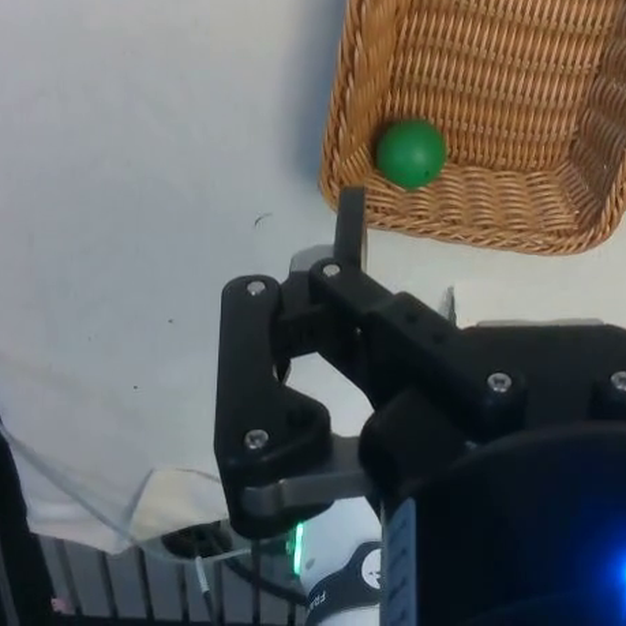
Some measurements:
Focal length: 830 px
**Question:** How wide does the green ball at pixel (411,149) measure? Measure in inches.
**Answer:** 1.7in

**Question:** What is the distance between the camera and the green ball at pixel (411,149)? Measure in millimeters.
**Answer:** 515mm

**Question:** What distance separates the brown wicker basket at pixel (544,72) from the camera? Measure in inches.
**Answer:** 20.4in

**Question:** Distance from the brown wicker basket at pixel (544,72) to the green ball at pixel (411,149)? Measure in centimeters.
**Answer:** 9.6cm

